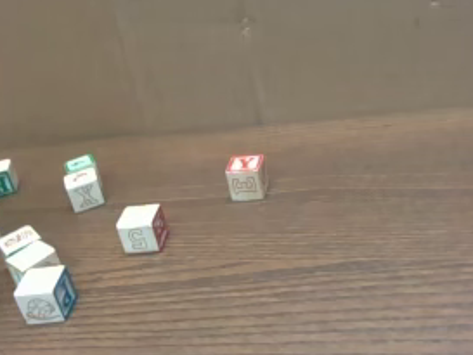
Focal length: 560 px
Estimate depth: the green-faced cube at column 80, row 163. 58.0cm
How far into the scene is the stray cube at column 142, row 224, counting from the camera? 44.9cm
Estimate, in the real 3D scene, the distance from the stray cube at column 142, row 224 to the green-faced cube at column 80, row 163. 16.1cm
